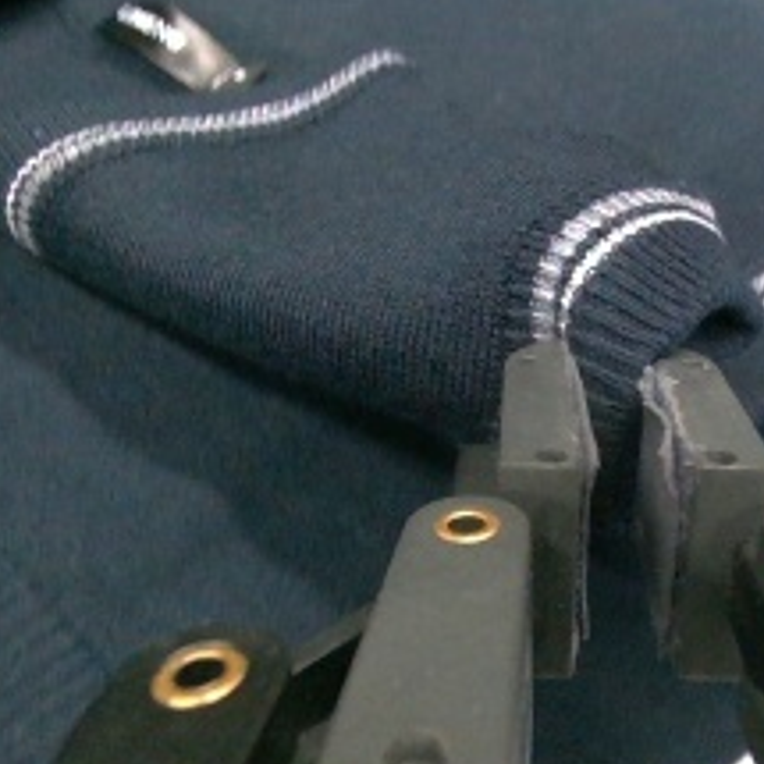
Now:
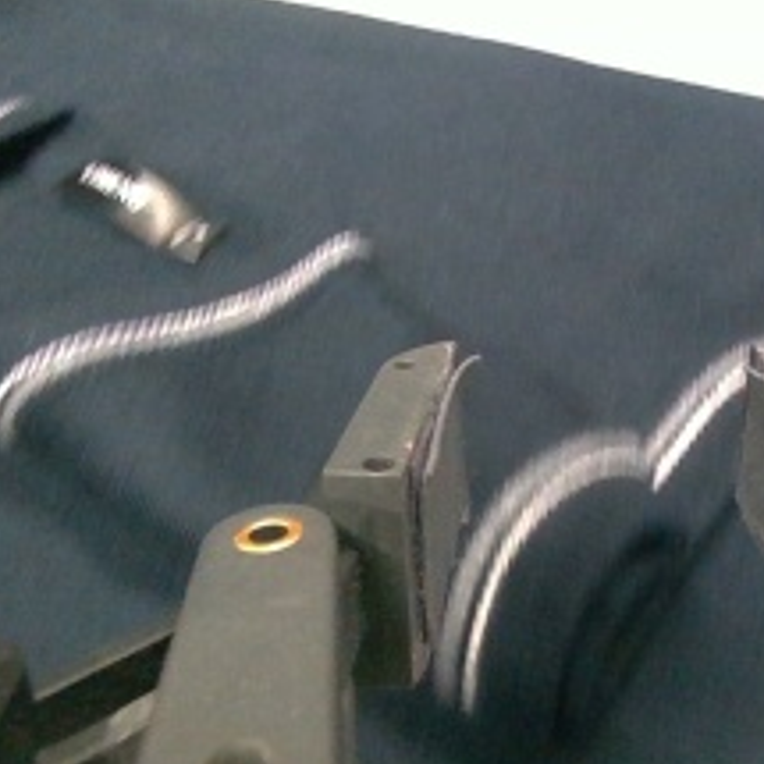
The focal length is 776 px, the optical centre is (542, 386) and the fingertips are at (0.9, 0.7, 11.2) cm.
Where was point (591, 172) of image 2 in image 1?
[655, 70]
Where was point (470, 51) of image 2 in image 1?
out of view
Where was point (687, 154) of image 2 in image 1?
[755, 61]
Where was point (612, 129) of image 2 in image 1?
[679, 29]
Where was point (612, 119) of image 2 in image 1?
[680, 19]
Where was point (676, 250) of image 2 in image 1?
[738, 156]
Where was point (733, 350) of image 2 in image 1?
out of view
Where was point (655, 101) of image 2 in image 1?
[725, 5]
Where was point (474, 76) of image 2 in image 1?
out of view
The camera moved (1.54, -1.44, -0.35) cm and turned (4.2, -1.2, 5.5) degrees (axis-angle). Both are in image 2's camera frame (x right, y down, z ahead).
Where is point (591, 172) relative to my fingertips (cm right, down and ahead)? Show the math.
Match in image 1: (655, 70)
Lens distortion: small
With the camera's turn undone = (655, 70) rotated by (-4.2, 1.2, -5.5) degrees = (641, 124)
Parallax in x = 641 − 591 = 50 px
Pixels from centre = 641 − 542 = 99 px
Depth = (focal length × move right − pixels from centre × move ahead) / parallax = (776 × 1.54 − 99 × (-0.35)) / 50 = (1195.04 − (-34.65)) / 50 = 1229.69 / 50 = 24.6 cm
Right of the camera = (x − centre x) × depth / focal length = (591 − 542) × 24.6 / 776 = 1.6 cm
Down from the camera = (y − centre y) × depth / focal length = (172 − 386) × 24.6 / 776 = -6.8 cm
From the fingertips = (right, down, depth) − fingertips = (1.6, -6.8, 24.6) − (0.9, 0.7, 11.2) = (0.7, -7.5, 13.4) cm
Between the fingers? no
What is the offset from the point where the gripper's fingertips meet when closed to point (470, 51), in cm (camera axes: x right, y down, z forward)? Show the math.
Match in image 1: out of view, so can't triangulate
Depth by eye ≈ 29.4 cm
Right of the camera = (x − centre x) × depth / focal length = (470 − 542) × 29.4 / 776 = -2.7 cm
Down from the camera = (y − centre y) × depth / focal length = (51 − 386) × 29.4 / 776 = -12.7 cm
From the fingertips = (right, down, depth) − fingertips = (-2.7, -12.7, 29.4) − (0.9, 0.7, 11.2) = (-3.6, -13.4, 18.2) cm
Between the fingers? no
